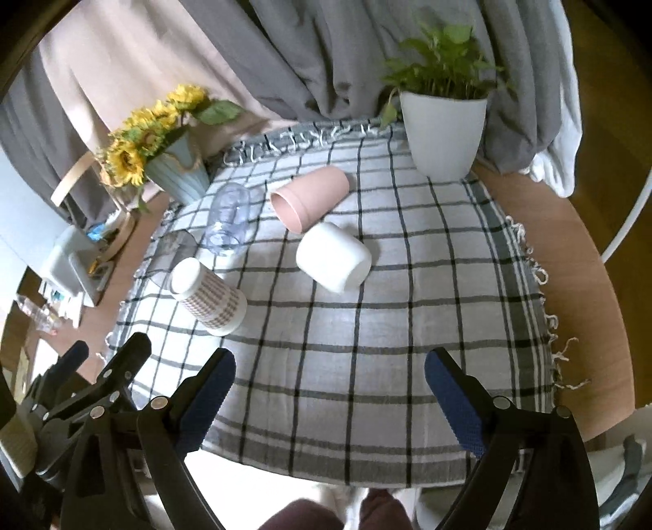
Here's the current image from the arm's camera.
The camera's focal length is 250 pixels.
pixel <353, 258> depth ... 25.4 centimetres
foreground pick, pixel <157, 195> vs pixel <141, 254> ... pixel <141, 254>
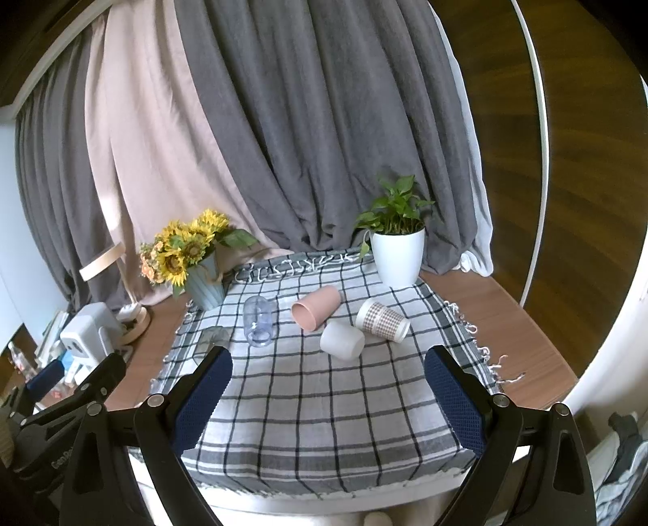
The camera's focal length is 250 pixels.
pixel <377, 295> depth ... 61.2 centimetres
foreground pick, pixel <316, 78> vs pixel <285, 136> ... pixel <316, 78>
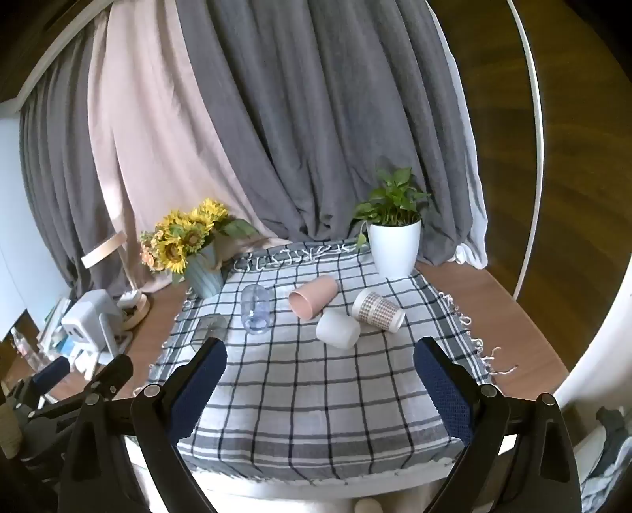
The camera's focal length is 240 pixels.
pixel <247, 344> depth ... 49.7 centimetres
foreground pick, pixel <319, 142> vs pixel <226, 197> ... pixel <319, 142>
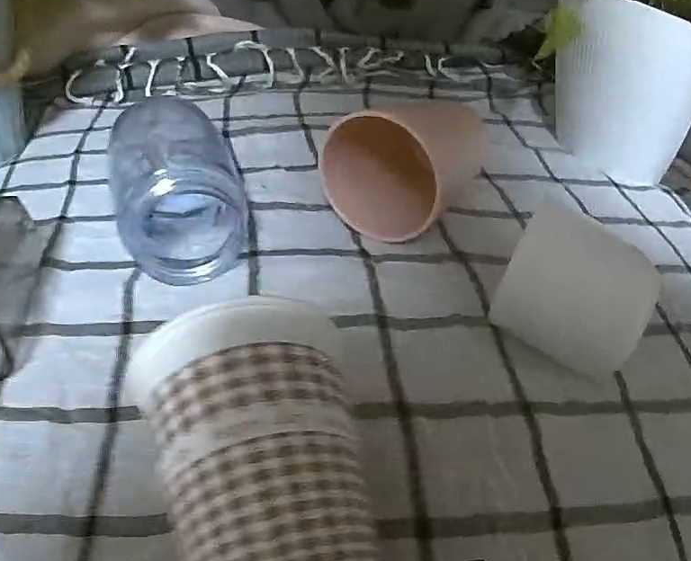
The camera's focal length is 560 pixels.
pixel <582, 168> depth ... 42.4 centimetres
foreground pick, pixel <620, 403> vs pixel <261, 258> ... pixel <620, 403>
